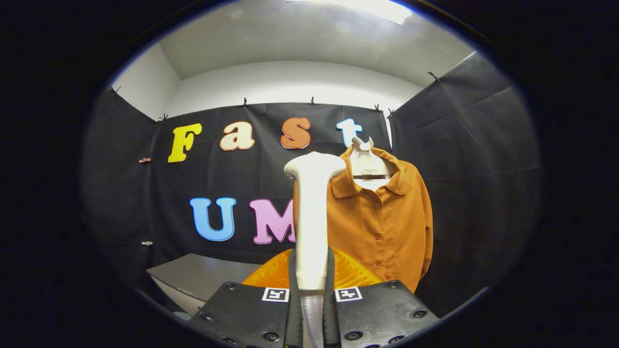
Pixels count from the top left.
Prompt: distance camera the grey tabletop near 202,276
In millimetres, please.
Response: 329 millimetres

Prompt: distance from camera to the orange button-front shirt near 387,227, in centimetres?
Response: 37.9 centimetres

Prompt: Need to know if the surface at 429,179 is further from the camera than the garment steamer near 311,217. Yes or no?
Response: Yes

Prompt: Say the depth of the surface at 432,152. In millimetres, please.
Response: 759 millimetres

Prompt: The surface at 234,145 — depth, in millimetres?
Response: 921 millimetres

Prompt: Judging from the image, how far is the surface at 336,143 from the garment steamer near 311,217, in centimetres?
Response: 101.9 centimetres

